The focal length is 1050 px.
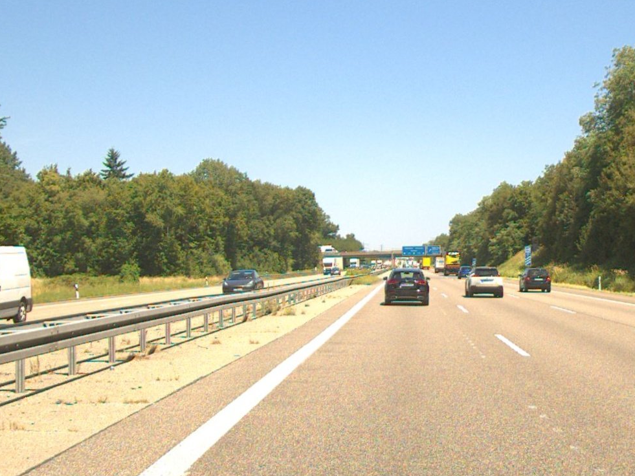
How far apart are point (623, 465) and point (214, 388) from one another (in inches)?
271

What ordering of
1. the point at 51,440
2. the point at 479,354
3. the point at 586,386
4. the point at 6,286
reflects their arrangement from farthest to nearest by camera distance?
the point at 6,286 → the point at 479,354 → the point at 586,386 → the point at 51,440

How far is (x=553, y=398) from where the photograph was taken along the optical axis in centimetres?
1237

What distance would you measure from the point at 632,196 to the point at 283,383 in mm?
61495

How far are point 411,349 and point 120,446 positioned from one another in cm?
1138

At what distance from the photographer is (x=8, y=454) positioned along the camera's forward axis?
29.7 ft

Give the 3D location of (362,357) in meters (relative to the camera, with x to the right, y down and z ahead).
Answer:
(0.80, 2.01, 18.34)

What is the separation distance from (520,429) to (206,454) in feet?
10.3

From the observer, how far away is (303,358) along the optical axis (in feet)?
59.6

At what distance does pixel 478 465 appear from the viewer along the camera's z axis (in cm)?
816

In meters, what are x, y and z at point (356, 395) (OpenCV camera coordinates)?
(0.48, 1.84, 12.83)

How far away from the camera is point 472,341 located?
22680 mm

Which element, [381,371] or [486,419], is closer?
[486,419]

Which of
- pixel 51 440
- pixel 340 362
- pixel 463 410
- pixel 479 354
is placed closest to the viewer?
pixel 51 440

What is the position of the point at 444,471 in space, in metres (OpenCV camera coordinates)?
(0.98, 1.72, 8.02)

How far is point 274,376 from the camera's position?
15.3 metres

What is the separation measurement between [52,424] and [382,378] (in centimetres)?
543

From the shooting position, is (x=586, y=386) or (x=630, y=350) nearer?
(x=586, y=386)

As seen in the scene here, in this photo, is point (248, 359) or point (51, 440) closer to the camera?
point (51, 440)

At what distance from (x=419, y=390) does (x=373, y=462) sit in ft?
15.8

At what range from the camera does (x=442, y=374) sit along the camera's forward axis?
50.9ft

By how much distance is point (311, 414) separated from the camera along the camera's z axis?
36.9ft

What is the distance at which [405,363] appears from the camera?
17140 millimetres
